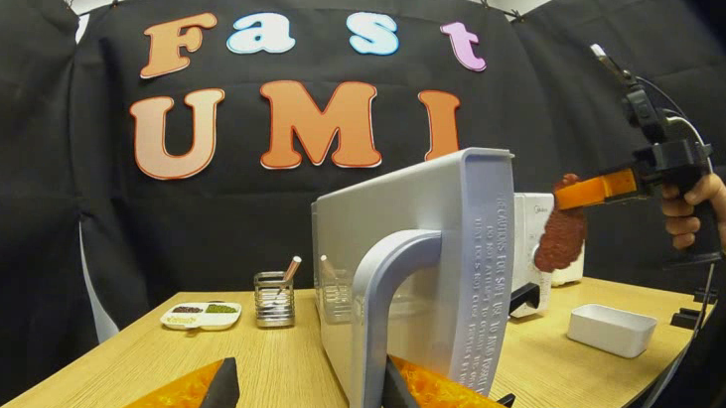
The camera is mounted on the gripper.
[INFO] the spot at column 151, row 173 camera range: 813 millimeters
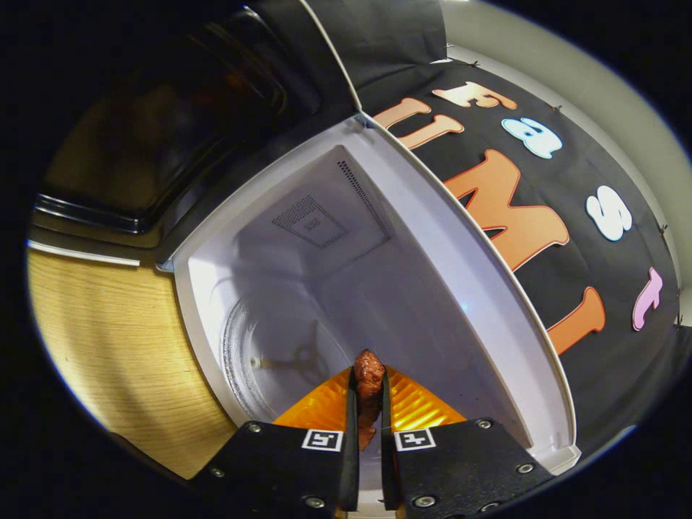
[INFO] the spot at column 305, row 289 camera range: 330 millimeters
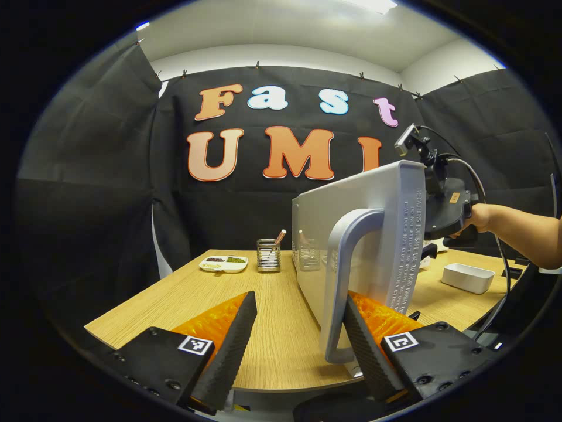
[INFO] the spot at column 301, row 333 camera range: 233 millimeters
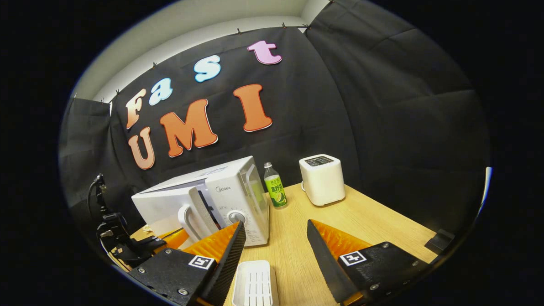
[INFO] the spot at column 313, row 200 camera range: 461 millimeters
